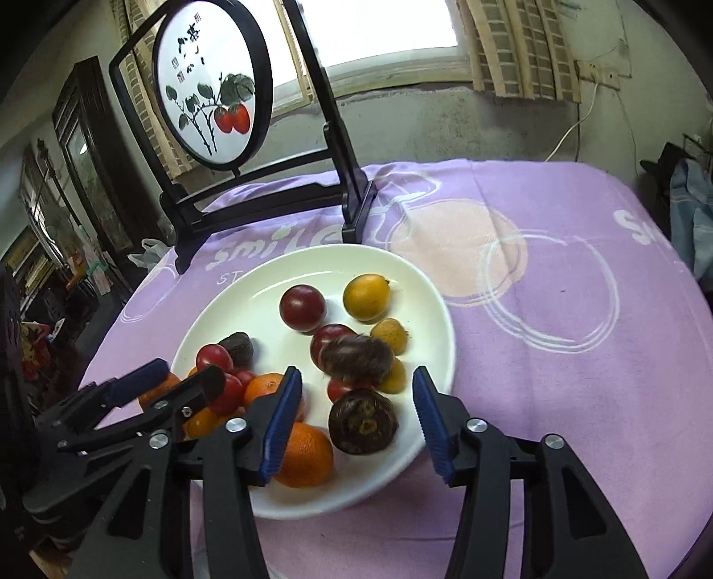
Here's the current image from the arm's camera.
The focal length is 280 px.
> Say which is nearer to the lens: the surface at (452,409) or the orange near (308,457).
the surface at (452,409)
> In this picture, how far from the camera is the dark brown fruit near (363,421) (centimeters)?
14.4 centimeters
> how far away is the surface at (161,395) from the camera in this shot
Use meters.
0.102 meters
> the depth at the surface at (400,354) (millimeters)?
206 millimeters
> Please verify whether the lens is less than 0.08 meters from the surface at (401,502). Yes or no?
no
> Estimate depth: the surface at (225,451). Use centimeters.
6.3 centimeters
